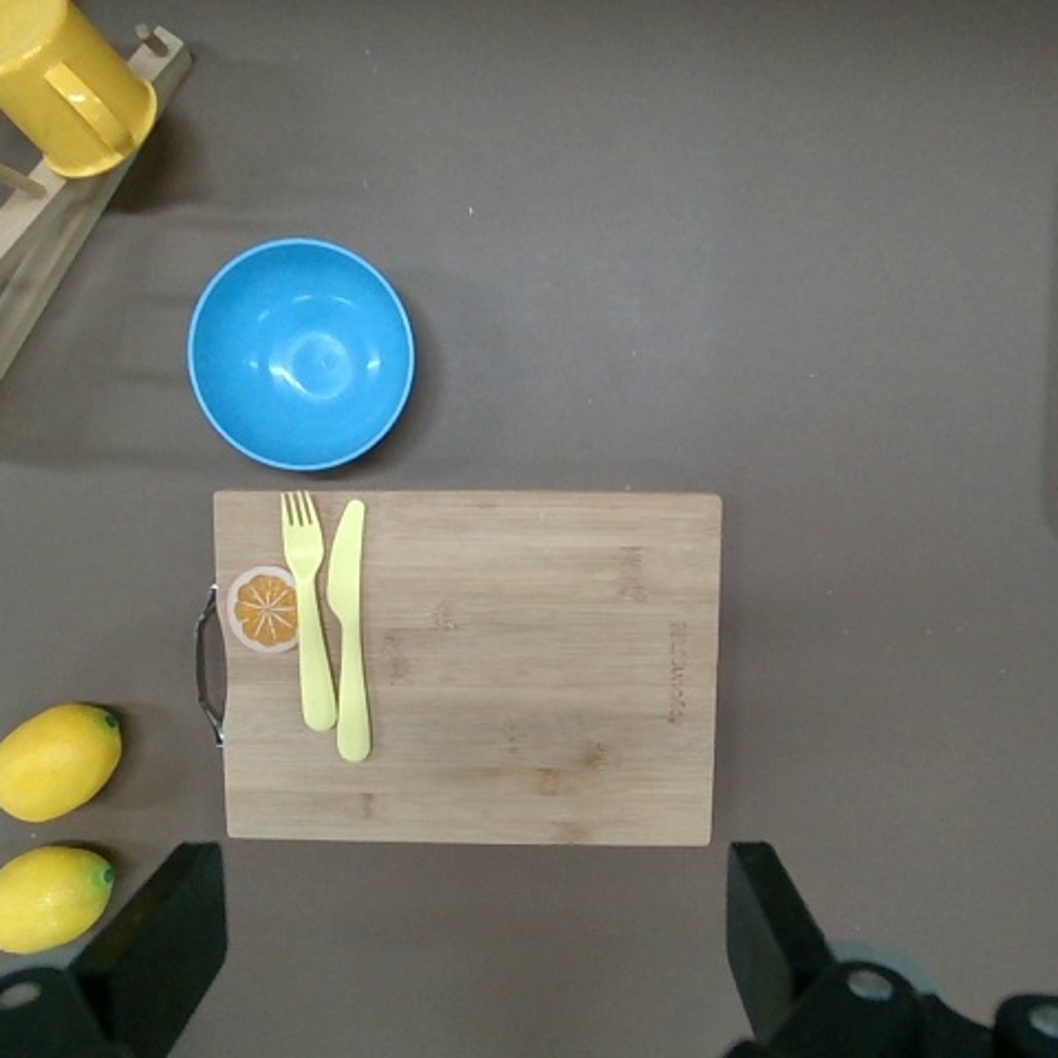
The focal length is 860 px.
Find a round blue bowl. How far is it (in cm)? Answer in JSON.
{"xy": [300, 358], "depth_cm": 54.1}
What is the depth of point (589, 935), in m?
0.59
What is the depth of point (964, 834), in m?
0.58
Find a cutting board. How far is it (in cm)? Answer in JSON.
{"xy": [541, 622], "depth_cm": 55.6}
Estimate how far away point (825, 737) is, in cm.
57.5
